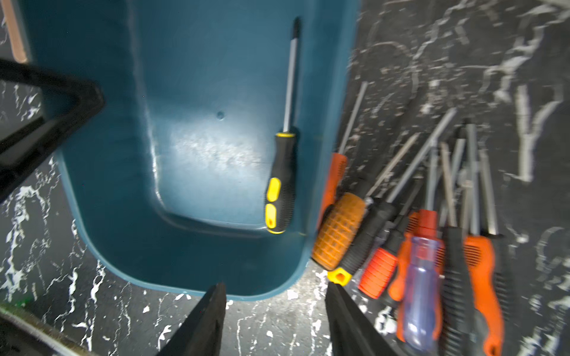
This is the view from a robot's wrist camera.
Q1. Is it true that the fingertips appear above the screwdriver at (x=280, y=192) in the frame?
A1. no

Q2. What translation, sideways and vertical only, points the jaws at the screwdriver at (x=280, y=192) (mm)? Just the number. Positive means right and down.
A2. [1, -1]

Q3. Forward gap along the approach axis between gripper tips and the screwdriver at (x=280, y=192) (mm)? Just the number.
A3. 91

